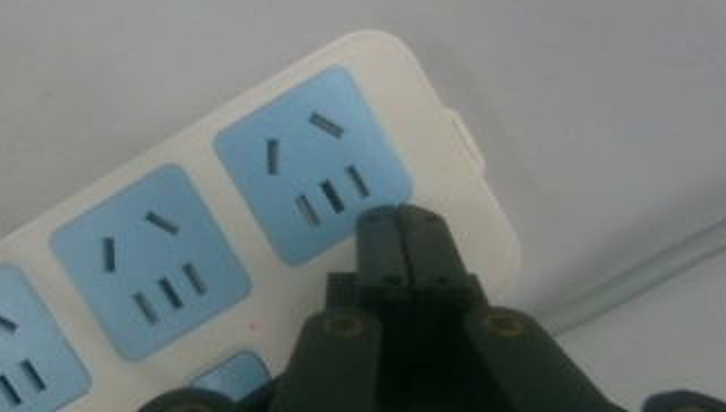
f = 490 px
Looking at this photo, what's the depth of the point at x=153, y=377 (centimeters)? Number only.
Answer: 10.8
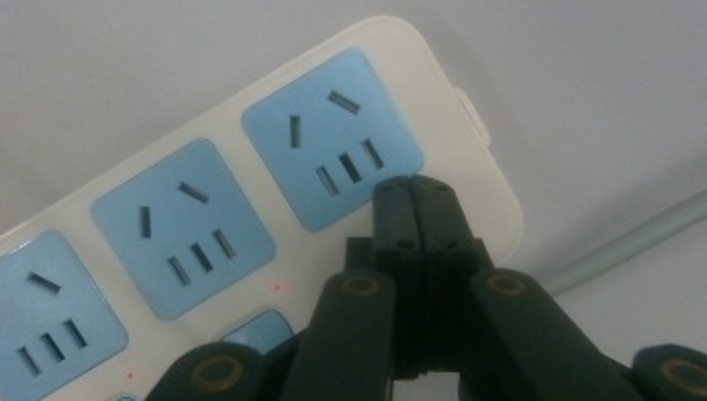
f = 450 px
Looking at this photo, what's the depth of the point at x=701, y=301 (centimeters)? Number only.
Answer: 14.3
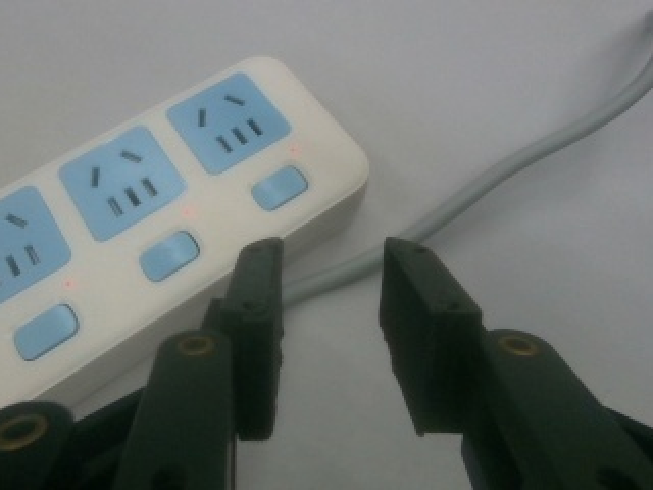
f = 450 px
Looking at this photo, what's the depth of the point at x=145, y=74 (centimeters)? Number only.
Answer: 19.9
